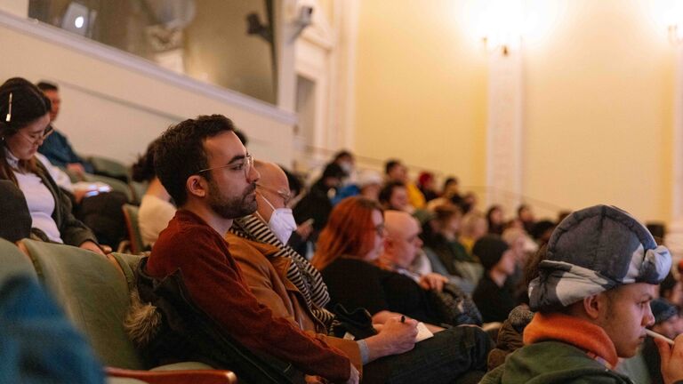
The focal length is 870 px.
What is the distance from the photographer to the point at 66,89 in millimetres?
5785

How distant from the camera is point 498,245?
15.2ft

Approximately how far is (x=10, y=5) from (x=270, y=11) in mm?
3279

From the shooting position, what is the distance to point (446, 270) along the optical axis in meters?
5.93

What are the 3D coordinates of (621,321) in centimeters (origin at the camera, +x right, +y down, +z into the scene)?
(52, 24, 163)

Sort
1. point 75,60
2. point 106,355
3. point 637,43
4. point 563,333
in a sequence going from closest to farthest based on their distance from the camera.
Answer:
point 563,333, point 106,355, point 75,60, point 637,43

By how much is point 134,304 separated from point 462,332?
114cm

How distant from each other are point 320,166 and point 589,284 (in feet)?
33.4

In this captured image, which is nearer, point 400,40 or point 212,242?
point 212,242

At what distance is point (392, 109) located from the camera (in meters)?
13.1

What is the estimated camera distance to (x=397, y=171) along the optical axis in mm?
9094

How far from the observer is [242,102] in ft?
24.7

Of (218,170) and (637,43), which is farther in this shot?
(637,43)

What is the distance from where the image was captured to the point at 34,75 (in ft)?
17.9

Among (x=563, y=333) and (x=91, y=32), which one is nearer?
(x=563, y=333)

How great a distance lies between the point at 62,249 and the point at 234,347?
48 cm

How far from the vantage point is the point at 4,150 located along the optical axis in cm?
294

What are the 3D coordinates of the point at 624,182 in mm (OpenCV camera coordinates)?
(3688, -122, 11375)

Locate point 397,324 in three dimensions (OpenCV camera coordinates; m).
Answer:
(0.17, 0.41, 2.68)

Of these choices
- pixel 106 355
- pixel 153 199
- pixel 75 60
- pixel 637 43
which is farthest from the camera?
pixel 637 43

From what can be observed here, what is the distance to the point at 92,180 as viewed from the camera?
466 centimetres

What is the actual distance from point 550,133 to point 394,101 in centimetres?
243

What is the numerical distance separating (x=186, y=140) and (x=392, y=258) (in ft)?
6.20
